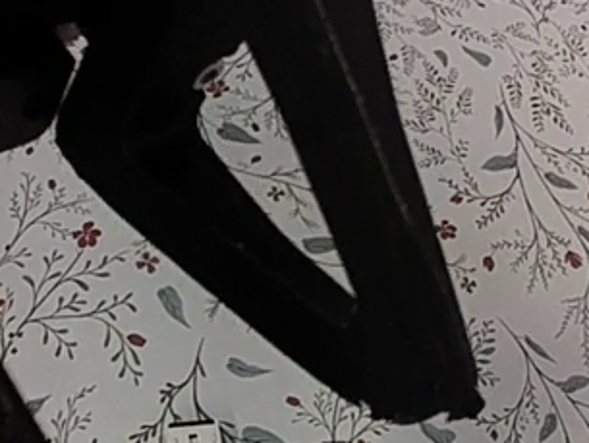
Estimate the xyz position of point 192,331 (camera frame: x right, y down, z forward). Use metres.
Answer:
(-0.062, 0.067, 0.394)

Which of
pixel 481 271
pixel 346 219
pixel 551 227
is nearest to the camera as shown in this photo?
pixel 346 219

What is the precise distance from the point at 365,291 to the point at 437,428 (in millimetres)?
332

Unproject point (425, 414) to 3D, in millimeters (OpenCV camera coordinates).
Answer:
(17, 25, 80)

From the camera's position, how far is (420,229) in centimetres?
7.3

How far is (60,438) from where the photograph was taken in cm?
34.4

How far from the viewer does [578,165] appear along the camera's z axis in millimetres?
526

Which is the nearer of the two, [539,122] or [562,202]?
[562,202]

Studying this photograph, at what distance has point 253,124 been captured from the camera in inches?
19.47

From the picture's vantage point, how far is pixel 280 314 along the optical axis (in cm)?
9.1

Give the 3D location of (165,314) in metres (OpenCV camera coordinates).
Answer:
(-0.080, 0.057, 0.397)

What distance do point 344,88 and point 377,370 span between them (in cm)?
3.6

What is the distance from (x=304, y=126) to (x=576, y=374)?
404 millimetres

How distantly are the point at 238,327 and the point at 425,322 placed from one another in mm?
331

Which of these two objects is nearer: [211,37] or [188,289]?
[211,37]

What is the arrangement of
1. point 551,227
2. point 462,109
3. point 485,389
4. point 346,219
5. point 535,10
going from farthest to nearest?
1. point 535,10
2. point 462,109
3. point 551,227
4. point 485,389
5. point 346,219

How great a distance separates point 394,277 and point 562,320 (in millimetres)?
407

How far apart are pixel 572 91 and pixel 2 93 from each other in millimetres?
585

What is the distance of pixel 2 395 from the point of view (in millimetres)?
37

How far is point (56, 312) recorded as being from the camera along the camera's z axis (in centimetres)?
38.6

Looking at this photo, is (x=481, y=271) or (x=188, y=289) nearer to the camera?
(x=188, y=289)

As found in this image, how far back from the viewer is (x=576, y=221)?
0.490m

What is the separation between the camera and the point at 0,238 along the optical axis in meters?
0.407
